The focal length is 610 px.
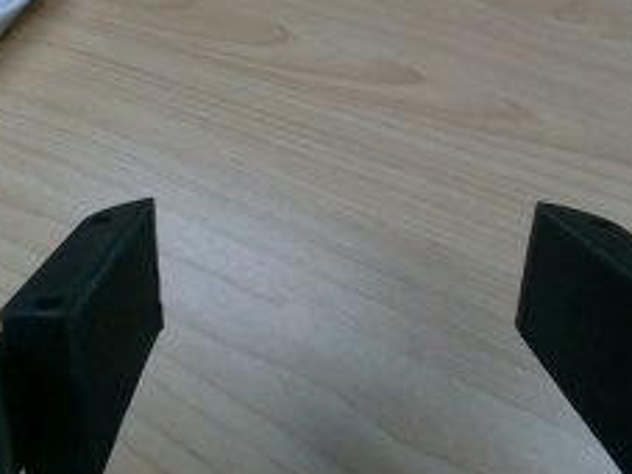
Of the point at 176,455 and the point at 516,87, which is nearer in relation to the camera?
the point at 176,455

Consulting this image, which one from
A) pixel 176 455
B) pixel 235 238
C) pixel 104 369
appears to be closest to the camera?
pixel 104 369

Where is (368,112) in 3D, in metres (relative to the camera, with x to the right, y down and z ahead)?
(0.017, -0.040, 0.195)

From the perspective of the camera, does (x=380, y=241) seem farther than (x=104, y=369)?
Yes

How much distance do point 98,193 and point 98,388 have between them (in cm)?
11.2

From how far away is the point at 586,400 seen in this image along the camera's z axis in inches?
3.41

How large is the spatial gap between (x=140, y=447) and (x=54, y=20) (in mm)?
163

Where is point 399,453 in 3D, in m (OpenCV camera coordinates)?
(0.018, 0.048, 0.139)

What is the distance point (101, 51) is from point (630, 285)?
190 millimetres

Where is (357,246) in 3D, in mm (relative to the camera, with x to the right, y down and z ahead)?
(11, 3, 168)

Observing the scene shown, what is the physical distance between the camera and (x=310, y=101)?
0.648ft

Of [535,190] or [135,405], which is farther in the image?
[535,190]

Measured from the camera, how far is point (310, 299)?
6.26 inches

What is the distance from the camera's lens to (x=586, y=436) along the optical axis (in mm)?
142

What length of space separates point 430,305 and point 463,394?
24 millimetres

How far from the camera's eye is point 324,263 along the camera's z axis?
165 mm

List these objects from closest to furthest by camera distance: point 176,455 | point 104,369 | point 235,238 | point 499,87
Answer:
point 104,369, point 176,455, point 235,238, point 499,87

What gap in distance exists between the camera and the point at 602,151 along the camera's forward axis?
0.188 m

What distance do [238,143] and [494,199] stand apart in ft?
0.257

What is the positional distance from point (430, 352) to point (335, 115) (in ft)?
0.270

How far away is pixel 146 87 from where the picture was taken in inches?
7.86

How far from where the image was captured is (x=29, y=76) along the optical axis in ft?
0.663

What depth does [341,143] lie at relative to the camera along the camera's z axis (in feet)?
0.617
